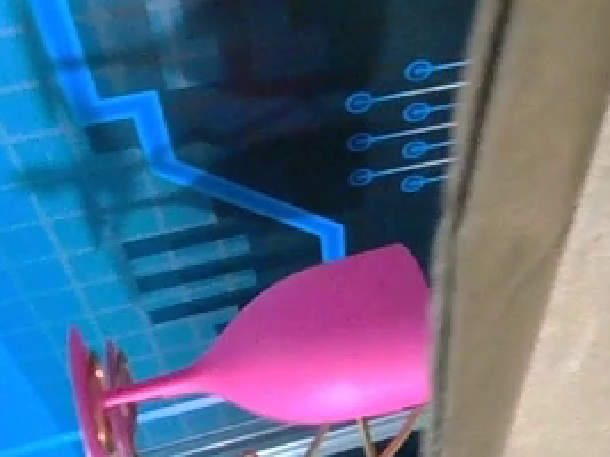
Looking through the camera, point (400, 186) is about 64.8 centimeters away.
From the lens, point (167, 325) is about 71.8 centimeters away.
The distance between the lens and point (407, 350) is 41.8 centimeters.
